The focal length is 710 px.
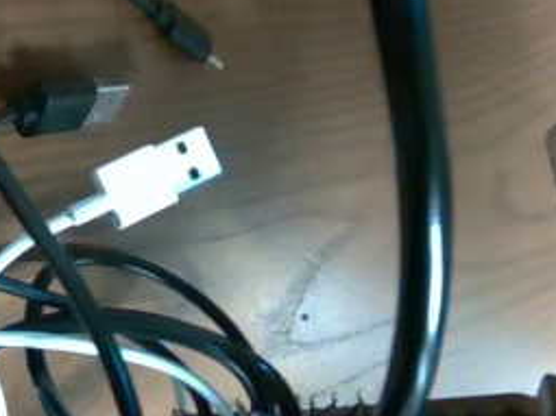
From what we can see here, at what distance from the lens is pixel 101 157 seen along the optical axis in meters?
0.186

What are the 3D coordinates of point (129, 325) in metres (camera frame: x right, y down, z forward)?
(-0.037, 0.029, 0.171)

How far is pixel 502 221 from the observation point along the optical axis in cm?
41.5

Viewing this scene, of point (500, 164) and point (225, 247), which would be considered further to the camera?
point (500, 164)

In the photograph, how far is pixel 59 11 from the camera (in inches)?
6.53

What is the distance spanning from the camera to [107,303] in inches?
7.79

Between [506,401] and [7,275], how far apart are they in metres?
0.115

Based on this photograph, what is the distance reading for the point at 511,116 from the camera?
0.390 metres

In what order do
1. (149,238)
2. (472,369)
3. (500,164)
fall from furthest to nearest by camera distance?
(472,369) → (500,164) → (149,238)

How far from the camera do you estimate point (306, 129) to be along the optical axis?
10.09 inches

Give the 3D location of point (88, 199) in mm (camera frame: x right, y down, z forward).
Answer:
(-48, -2, 176)

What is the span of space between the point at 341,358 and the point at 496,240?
0.141 m

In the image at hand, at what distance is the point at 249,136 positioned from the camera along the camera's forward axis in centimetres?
23.2

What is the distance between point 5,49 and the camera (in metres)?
0.156

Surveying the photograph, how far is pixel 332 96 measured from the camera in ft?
0.866

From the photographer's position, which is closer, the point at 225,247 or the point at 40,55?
the point at 40,55

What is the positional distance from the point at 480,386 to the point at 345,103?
0.251m

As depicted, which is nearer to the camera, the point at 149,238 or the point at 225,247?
the point at 149,238

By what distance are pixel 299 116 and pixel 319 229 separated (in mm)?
48

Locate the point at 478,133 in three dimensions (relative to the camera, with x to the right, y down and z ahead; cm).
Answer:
(9.0, -3.4, 36.4)

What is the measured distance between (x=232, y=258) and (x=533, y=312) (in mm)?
312

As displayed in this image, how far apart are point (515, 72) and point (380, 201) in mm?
120

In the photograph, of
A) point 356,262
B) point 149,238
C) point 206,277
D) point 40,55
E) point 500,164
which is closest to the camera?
point 40,55
